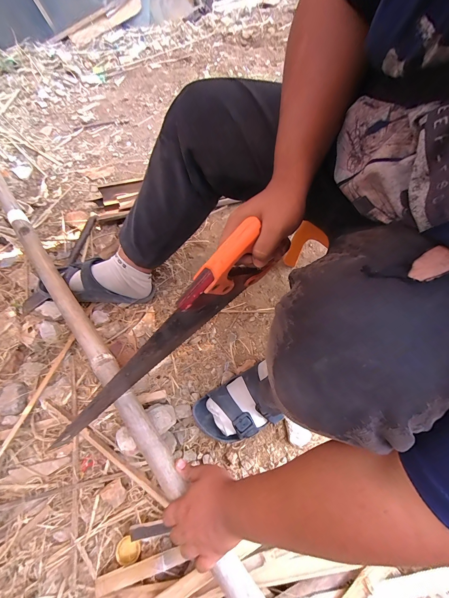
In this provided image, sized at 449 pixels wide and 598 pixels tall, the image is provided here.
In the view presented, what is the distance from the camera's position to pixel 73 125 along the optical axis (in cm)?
127.3

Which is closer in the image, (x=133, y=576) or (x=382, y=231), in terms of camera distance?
(x=382, y=231)

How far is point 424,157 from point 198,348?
1.727 feet

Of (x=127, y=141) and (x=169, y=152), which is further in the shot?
(x=127, y=141)

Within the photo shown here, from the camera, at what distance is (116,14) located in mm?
1859

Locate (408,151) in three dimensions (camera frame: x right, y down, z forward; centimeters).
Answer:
(17.5, -14.0, 24.9)

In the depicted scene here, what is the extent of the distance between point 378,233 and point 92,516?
0.628 meters

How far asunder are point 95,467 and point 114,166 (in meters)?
1.012

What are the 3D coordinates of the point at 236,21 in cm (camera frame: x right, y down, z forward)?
(8.4, -200.4, 188.9)

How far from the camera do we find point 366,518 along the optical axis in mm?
205

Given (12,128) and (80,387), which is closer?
(80,387)

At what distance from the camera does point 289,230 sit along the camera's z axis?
0.991ft

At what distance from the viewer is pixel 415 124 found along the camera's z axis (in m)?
0.225

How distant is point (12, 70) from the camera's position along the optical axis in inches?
62.37

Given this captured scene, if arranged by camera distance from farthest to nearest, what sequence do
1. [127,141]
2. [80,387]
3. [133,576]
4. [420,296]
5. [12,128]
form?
[12,128] → [127,141] → [80,387] → [133,576] → [420,296]

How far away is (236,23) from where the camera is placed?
187.5 cm

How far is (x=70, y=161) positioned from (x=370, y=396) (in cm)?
132.3

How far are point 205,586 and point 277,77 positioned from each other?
1974mm

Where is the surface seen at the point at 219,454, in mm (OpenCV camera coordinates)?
(-9, 313, 529)

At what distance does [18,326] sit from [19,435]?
256 millimetres

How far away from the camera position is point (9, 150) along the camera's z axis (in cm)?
112.6

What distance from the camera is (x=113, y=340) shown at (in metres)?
0.623

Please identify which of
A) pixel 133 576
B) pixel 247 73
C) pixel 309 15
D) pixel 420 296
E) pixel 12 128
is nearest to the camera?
pixel 420 296
